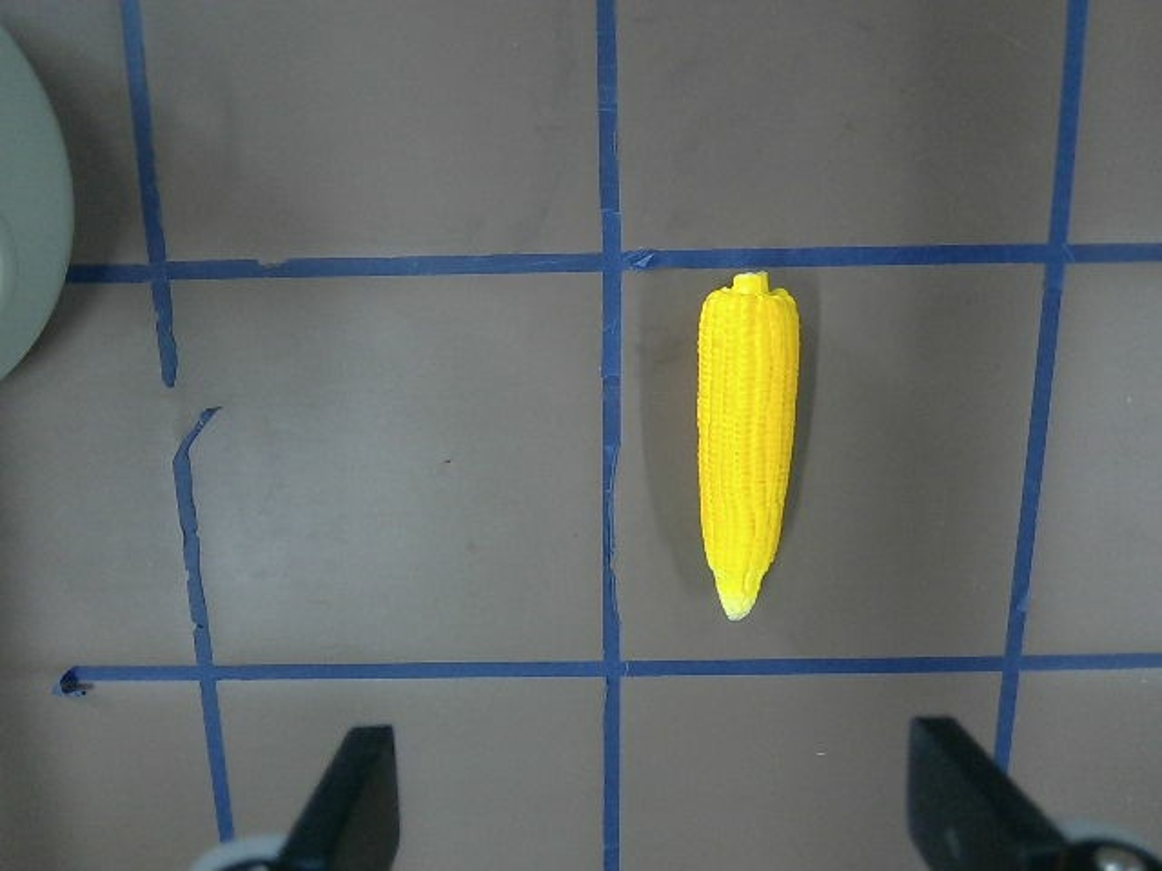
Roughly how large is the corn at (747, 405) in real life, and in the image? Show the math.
Physical size ≈ 18.5 cm
Opposite edges: (743, 618), (751, 273)
Size in pixels = √((751 - 743)² + (618 - 273)²) = 345 px
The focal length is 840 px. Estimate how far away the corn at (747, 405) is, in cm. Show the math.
Depth = focal length × physical size / size in pixels = 840 × 18.5 / 345 = 45.0 cm
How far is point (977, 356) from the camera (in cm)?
45.6
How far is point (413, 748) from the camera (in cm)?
51.3
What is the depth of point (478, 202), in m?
0.441
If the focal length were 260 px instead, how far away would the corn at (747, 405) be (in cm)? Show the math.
Depth = focal length × physical size / size in pixels = 260 × 18.5 / 345 = 13.9 cm
